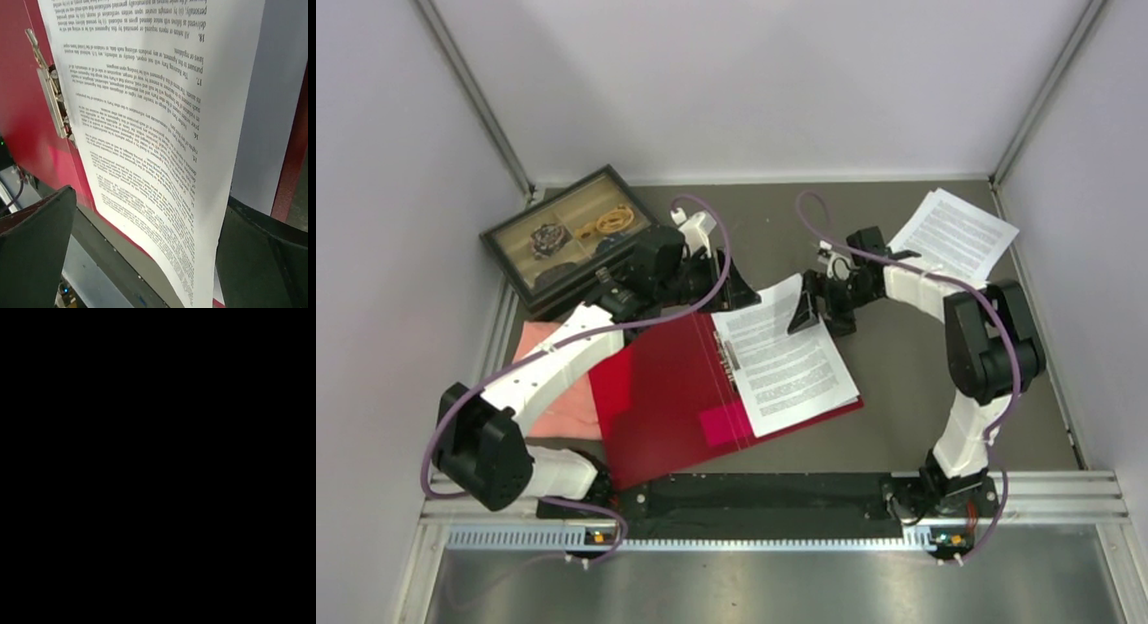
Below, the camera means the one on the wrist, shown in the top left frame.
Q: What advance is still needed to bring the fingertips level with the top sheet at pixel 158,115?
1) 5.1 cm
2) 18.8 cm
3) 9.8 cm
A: 1) 5.1 cm
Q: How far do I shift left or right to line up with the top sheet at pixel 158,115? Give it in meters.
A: right 0.013 m
